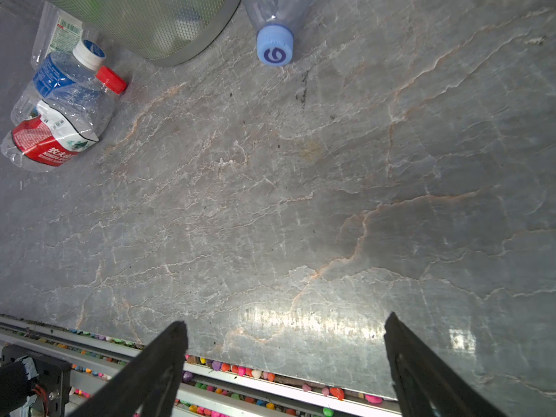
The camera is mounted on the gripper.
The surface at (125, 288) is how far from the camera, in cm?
Estimated at 32.1 cm.
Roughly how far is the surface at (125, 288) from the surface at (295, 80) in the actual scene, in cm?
approx 32.3 cm
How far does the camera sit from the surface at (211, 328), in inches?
It's 10.1 in away.
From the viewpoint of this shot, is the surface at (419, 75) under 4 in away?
no
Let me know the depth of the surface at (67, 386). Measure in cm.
36.3 cm or so.
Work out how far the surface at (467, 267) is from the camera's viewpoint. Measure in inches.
It's about 6.4 in away.
